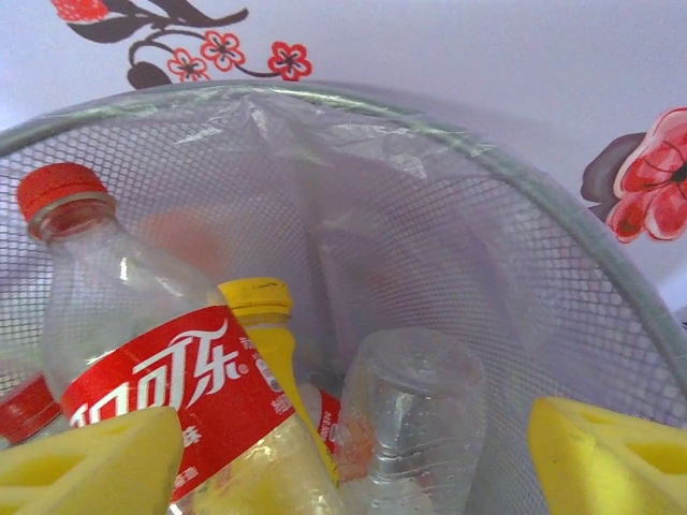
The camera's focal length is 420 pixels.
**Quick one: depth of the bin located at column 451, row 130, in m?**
0.147 meters.

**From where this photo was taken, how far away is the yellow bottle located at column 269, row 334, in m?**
0.198 meters.

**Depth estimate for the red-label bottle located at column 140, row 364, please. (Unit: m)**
0.123 meters.

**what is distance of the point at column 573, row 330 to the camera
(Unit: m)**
0.126 meters.

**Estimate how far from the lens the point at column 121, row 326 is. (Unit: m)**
0.133 meters.

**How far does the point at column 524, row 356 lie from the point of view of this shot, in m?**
0.152 meters.

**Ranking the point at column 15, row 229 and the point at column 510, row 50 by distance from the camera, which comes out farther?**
The point at column 510, row 50.

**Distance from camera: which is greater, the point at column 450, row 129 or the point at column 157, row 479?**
The point at column 450, row 129.

